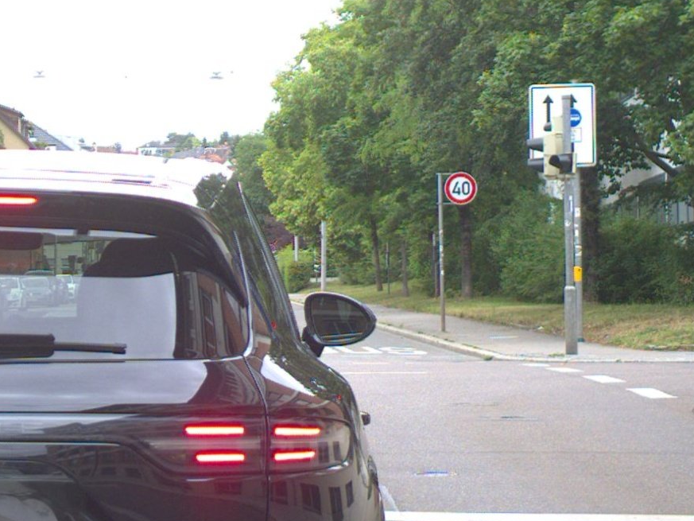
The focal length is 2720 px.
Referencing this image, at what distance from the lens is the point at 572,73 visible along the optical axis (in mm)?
43493

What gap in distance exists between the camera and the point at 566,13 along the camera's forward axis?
43.7 meters

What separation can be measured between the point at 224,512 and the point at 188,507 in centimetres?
7

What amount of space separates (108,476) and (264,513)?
12.4 inches

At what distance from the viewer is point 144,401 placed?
5351 millimetres

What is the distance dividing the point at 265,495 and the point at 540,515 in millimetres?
9132

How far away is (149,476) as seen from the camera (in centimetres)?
532

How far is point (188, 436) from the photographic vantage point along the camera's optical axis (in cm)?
534

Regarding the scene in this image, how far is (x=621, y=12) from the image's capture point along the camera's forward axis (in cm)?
4241

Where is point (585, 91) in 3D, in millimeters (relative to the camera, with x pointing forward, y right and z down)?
(41871, 3653, -2578)

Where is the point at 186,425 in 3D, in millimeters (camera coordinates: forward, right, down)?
(5448, -321, 329)

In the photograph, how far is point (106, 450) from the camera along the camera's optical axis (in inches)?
210

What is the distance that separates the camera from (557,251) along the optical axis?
235 feet

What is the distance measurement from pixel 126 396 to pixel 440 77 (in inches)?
1984

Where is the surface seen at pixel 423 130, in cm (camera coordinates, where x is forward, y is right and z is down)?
(6218, 174, -296)

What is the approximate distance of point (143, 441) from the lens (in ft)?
17.4

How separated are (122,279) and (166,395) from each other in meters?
0.35
